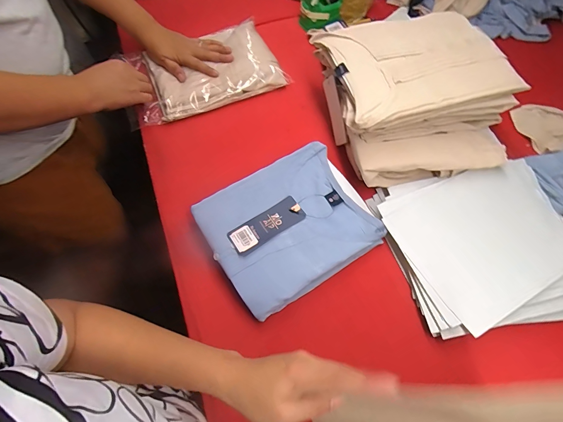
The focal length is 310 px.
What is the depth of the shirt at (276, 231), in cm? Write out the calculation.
Endpoints: (222, 268), (344, 187)
True span ≈ 23.9 cm
Span in the image = √((344 − 222)² + (268 − 187)²) = 146 px
Distance = focal length × true span ÷ span in the image = 310 × 23.9 ÷ 146 = 50.7 cm
